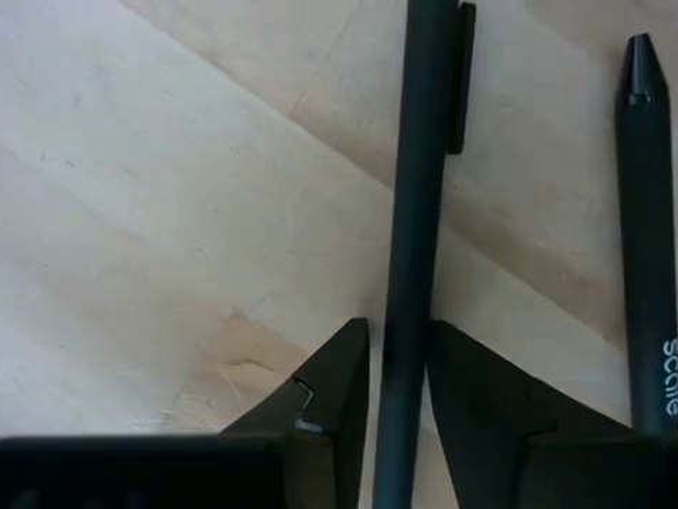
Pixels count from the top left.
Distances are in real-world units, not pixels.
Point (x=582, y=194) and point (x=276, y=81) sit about 7.2 cm from each other.
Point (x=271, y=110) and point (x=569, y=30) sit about 6.5 cm from each other.
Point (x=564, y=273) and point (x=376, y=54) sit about 6.5 cm from each other.
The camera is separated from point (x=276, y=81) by 10.0 cm.
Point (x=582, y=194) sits 10.0 cm from the camera.
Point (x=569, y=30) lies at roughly 9.3 cm from the camera.
